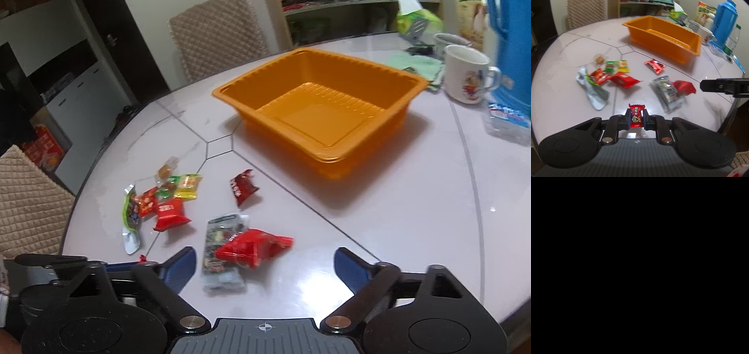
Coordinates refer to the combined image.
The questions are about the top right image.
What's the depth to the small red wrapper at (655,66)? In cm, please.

Roughly 26.9 centimetres

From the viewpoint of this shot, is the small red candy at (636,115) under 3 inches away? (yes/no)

No

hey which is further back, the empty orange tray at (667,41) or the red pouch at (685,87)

The empty orange tray

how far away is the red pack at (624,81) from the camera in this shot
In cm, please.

Roughly 20.8 centimetres

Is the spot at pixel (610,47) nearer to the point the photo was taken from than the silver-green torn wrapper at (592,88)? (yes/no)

No

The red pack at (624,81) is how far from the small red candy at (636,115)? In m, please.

Roughly 0.091 metres

